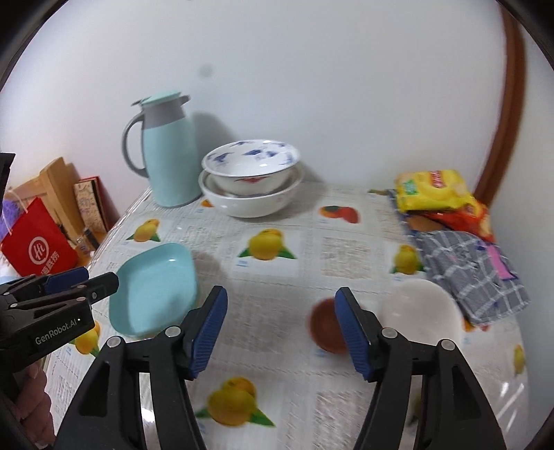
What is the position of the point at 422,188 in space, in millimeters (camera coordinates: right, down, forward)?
(299, -101, 371)

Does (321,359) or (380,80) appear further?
(380,80)

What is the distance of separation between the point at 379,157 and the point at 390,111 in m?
0.120

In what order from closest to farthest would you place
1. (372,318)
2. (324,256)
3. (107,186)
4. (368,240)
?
(372,318), (324,256), (368,240), (107,186)

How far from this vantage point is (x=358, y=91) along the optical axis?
1.183 ft

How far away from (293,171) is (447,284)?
0.346 meters

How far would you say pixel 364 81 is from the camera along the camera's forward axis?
0.342 m

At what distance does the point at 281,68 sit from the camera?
13.46 inches

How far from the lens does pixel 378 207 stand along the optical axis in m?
0.441

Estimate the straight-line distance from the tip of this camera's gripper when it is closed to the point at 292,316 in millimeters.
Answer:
148

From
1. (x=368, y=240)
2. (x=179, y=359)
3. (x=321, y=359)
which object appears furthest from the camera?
(x=368, y=240)

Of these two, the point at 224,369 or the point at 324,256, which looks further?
the point at 324,256

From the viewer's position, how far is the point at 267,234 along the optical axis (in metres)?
0.356

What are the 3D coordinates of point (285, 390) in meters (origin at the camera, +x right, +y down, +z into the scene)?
(0.005, 0.171, 0.192)

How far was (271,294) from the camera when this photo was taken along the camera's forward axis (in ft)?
0.933

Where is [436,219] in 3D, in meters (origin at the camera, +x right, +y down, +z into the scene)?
(0.351, -0.037, 0.391)

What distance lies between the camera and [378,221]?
1.332ft

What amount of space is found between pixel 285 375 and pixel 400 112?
54.4 centimetres

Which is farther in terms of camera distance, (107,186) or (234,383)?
(107,186)

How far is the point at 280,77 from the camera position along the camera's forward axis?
35.7 centimetres

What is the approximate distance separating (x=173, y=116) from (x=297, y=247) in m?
0.333

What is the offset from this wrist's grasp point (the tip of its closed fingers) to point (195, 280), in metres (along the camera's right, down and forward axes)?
(-0.104, 0.017, 0.109)

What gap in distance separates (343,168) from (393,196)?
13.8 cm

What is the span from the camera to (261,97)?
0.390 metres

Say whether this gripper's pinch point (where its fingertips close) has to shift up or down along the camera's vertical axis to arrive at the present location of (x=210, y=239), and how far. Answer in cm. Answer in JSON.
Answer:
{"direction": "up", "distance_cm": 3.2}

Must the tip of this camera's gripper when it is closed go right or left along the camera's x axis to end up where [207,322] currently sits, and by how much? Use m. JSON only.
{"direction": "left", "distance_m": 0.033}

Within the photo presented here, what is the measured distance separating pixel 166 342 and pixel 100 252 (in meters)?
0.411
